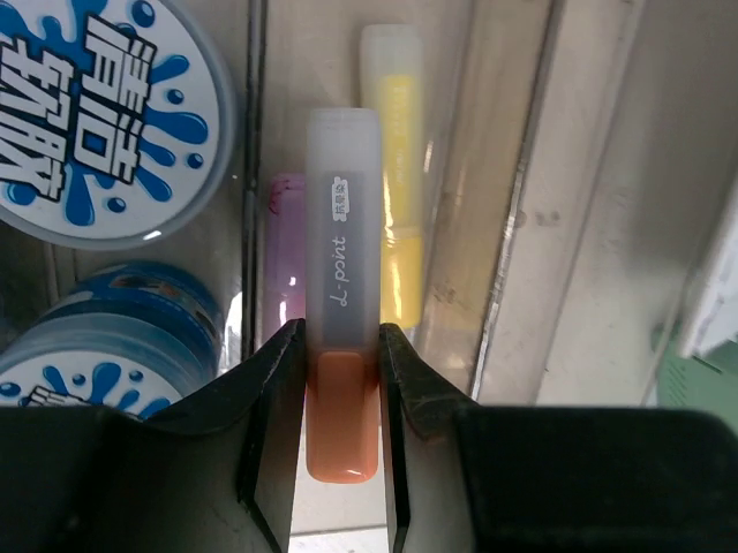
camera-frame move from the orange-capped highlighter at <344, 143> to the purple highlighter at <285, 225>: 23mm to the left, 19mm down and 39mm forward
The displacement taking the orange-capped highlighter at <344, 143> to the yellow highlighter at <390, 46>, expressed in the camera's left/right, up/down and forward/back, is 16mm to the right, 49mm up and 40mm forward.
